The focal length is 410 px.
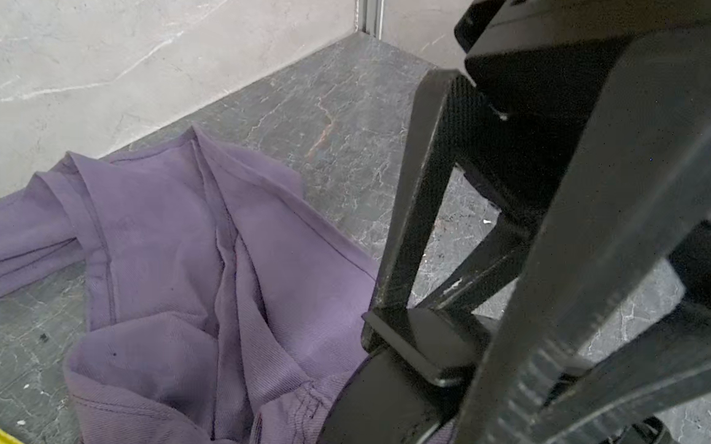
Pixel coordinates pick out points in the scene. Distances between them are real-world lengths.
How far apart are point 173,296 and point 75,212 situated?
0.12m

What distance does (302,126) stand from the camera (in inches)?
21.75

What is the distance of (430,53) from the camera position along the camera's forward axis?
2.383ft

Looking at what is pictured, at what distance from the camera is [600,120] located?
0.221 feet

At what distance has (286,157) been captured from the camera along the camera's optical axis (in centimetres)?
50.6

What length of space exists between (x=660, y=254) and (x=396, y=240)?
0.224 feet

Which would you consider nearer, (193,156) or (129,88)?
(193,156)

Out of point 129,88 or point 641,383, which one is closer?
point 641,383

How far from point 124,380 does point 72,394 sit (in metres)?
0.03

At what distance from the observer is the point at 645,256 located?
6.2cm

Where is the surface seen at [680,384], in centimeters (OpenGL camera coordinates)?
(6.1, -2.8, -7.4)

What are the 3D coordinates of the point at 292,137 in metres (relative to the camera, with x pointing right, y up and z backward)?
(-0.080, 0.098, -0.535)

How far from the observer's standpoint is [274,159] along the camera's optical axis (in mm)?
503

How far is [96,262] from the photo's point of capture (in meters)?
0.38

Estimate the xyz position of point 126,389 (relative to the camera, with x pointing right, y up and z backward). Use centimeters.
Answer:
(-15.7, -10.8, -27.4)

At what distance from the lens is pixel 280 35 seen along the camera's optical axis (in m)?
0.64

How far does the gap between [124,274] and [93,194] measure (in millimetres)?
79

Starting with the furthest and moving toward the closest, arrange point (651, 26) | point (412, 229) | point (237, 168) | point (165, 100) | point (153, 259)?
point (165, 100) → point (237, 168) → point (153, 259) → point (412, 229) → point (651, 26)

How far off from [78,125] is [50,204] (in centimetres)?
11.9

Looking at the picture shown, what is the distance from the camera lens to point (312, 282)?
35.9 centimetres

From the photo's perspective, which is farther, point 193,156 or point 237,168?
point 193,156

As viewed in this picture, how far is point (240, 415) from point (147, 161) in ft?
0.94

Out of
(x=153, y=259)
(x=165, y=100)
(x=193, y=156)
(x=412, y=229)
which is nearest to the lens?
(x=412, y=229)
